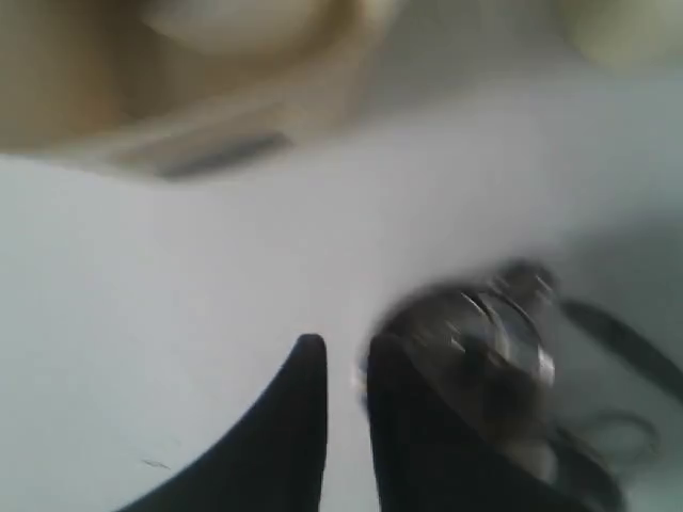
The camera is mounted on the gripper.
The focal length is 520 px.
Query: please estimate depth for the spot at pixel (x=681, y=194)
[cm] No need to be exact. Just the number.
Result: 33
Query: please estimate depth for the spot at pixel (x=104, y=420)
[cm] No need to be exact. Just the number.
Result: 31
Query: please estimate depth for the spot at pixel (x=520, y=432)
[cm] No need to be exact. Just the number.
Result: 31
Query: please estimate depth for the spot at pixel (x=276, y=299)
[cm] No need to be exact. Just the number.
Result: 32
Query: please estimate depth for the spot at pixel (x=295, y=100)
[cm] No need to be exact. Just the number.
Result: 23
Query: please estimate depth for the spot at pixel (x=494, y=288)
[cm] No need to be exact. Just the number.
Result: 32
